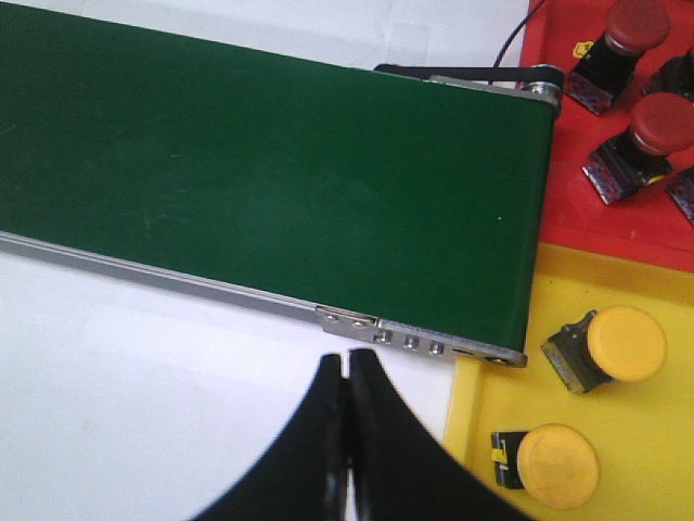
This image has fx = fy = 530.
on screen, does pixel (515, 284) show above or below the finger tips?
Pixel (515, 284) appears above the finger tips in the 2D image.
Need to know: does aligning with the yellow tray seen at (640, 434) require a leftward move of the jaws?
no
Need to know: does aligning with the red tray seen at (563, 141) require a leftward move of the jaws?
no
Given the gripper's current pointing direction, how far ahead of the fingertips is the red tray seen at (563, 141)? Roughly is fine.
Approx. 29 cm.
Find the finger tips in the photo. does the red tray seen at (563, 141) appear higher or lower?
The red tray seen at (563, 141) is higher in the photo.
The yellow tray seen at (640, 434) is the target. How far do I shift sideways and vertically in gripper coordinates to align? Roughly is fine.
The gripper should go 17 cm right and 15 cm down.
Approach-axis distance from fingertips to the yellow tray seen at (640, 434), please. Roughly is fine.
17 cm in the pointing direction.
